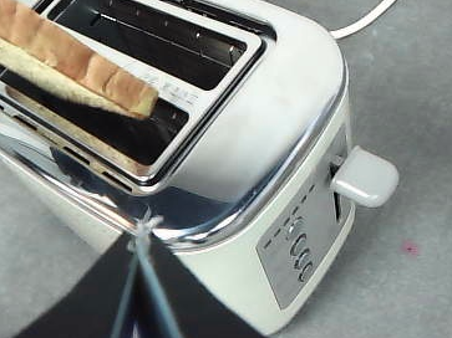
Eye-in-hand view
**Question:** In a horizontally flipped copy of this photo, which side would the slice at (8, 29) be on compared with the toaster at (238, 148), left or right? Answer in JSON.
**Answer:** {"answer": "right"}

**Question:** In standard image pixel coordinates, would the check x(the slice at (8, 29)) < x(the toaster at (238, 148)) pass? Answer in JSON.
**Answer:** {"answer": "yes"}

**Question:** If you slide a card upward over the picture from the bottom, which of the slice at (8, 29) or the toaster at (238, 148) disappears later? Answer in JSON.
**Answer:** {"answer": "the slice"}

